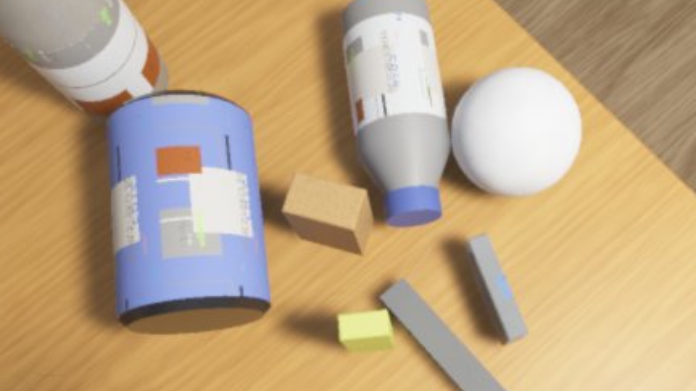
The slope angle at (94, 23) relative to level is 90°.
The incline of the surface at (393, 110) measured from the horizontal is 7°.
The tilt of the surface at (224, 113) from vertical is 38°.
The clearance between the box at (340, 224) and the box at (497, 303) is 53 millimetres.
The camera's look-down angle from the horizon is 71°.
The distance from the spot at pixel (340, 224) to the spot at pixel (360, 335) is 57 millimetres.
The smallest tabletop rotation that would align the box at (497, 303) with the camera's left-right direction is 71°.
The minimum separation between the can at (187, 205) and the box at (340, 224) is 14 millimetres.
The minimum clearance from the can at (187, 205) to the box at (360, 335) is 39 millimetres.
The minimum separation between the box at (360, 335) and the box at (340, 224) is 42 millimetres.
